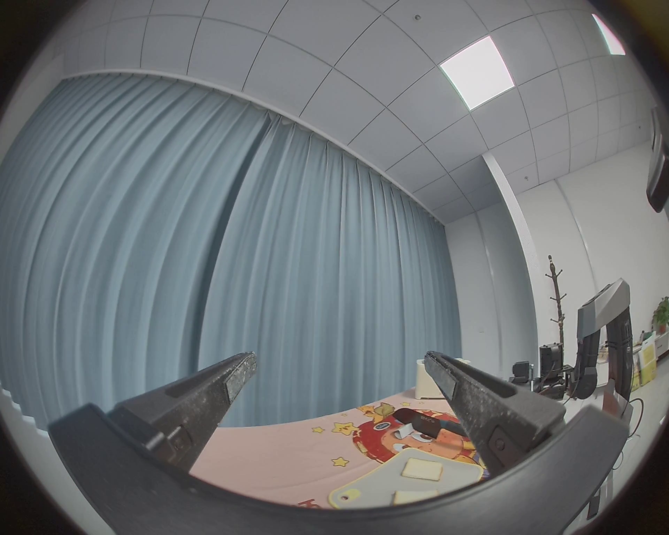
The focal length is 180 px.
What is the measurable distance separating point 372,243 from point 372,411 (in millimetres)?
1344

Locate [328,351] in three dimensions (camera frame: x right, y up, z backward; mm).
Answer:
(-34, -552, -1106)

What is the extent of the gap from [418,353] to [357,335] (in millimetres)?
891

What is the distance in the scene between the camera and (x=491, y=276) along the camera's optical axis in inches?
85.29

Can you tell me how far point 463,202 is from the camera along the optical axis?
2.377 metres

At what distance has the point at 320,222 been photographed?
134.7cm

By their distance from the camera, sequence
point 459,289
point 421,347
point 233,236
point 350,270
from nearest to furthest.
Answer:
1. point 233,236
2. point 350,270
3. point 421,347
4. point 459,289

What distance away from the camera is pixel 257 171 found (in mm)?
1117

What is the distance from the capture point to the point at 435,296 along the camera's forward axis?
211.5cm

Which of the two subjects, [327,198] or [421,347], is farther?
[421,347]

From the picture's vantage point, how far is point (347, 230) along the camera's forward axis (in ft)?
4.918

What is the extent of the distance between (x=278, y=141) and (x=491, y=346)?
3.517 meters

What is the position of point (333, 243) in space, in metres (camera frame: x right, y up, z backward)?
(-0.005, 0.173, -1.368)

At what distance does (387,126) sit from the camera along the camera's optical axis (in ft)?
4.943

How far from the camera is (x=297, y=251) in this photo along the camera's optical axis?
117.2cm

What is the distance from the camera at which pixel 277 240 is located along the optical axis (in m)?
1.108

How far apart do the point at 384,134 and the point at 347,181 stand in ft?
2.209

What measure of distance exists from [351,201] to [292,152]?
686mm

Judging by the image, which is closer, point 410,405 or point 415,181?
point 410,405

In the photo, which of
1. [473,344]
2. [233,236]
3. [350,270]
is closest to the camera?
[233,236]

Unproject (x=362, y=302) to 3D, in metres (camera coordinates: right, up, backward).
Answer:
(0.222, -0.278, -1.384)

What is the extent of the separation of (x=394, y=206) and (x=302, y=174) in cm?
123.2

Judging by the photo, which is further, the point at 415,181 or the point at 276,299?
the point at 415,181
